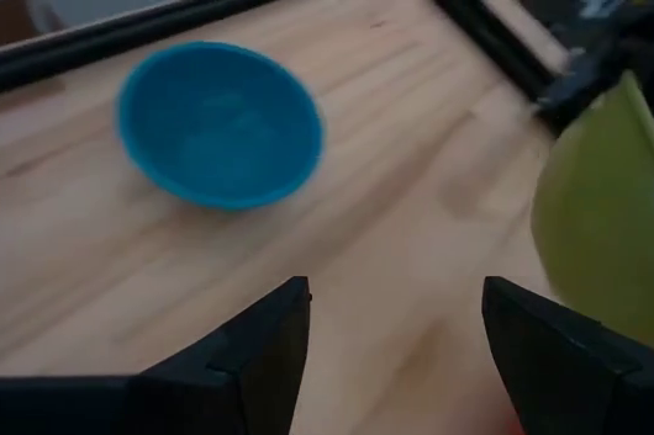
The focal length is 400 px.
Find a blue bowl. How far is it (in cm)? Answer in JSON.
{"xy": [220, 117], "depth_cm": 35.6}
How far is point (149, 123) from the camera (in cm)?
31.1
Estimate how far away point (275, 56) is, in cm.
44.4
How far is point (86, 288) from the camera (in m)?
0.288
